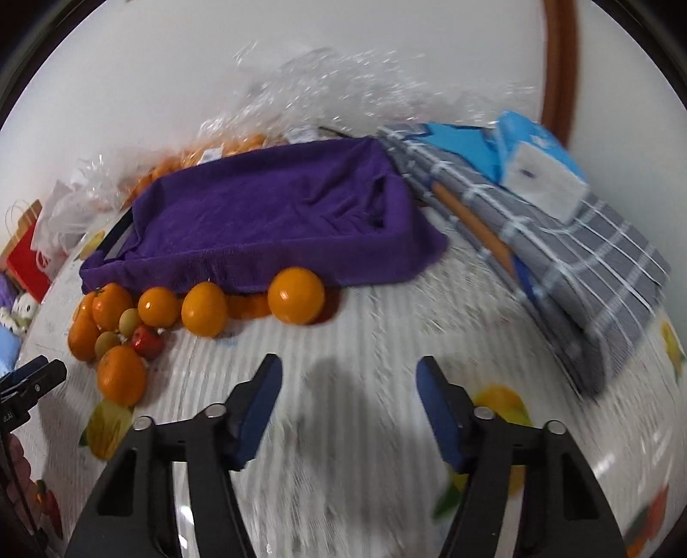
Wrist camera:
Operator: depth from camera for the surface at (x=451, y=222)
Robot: 20.4 cm
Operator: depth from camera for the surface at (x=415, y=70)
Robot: 31.5 cm
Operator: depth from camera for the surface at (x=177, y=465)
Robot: 10.0 cm
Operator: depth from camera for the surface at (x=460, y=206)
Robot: 18.6 cm
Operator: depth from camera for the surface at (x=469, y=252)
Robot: 19.2 cm
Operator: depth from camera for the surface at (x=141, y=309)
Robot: 15.0 cm
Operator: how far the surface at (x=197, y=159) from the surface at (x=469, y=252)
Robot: 43.4 cm
